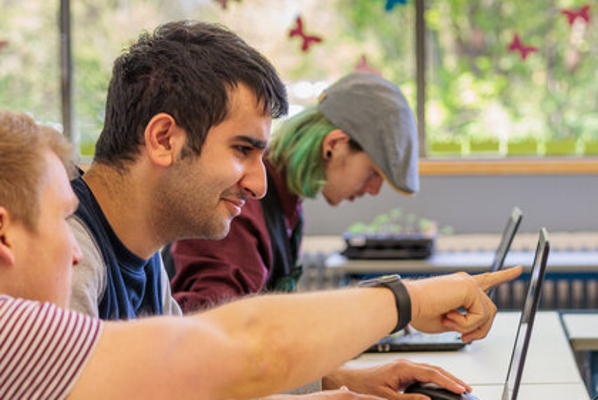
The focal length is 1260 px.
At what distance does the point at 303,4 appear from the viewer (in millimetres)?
5185

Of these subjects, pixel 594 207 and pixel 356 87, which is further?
pixel 594 207

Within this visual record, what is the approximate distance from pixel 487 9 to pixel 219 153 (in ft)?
11.8

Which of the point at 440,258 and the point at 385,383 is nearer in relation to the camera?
the point at 385,383

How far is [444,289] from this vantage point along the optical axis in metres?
1.54

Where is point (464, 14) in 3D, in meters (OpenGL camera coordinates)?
(0.67, 0.75, -5.10)

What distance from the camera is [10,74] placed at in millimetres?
5416

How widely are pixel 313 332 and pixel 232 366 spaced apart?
106 mm

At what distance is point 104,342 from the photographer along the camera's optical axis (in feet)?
3.72

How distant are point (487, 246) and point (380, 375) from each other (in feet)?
10.0

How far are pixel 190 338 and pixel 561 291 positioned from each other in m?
3.75

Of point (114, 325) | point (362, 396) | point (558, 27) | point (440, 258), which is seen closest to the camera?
point (114, 325)

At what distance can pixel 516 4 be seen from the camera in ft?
16.6

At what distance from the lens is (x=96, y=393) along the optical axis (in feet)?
3.66

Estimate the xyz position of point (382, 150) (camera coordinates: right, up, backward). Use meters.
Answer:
(0.17, 0.10, -2.63)

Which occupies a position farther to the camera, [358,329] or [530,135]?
[530,135]

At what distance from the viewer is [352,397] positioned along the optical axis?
167cm

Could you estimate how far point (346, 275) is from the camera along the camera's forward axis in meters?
4.47

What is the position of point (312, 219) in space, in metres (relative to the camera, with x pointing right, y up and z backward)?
(0.06, -0.08, -5.02)

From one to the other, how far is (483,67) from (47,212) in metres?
4.03

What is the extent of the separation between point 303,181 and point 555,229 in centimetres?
251

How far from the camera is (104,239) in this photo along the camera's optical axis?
66.3 inches

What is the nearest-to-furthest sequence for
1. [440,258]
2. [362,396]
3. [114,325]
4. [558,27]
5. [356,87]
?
[114,325], [362,396], [356,87], [440,258], [558,27]
